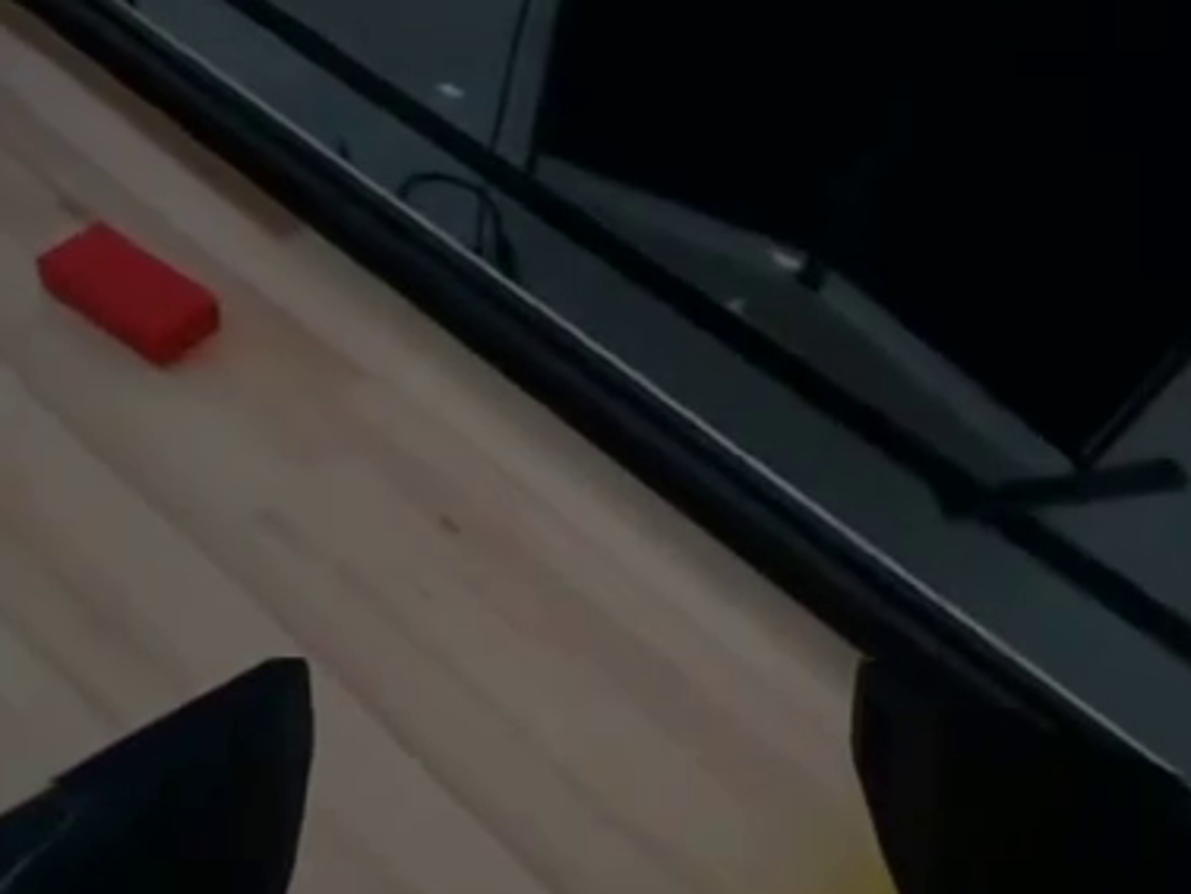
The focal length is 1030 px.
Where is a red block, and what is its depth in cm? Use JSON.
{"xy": [108, 279], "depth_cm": 36.2}
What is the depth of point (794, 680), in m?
0.32
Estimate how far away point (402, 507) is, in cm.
34.1
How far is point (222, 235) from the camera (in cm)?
40.4
